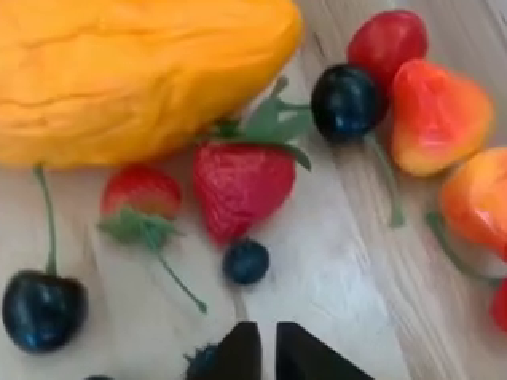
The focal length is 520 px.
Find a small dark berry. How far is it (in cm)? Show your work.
Position in the image: (244, 262)
Edges: (246, 240), (246, 285)
Apparent size = 285 - 240 = 45 px
Physical size: about 1.4 cm
Depth = focal length * physical size / apparent size = 520 * 1.4 / 45 = 16.2 cm
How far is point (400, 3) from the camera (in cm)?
19.7
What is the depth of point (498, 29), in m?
0.194
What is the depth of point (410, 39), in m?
0.167
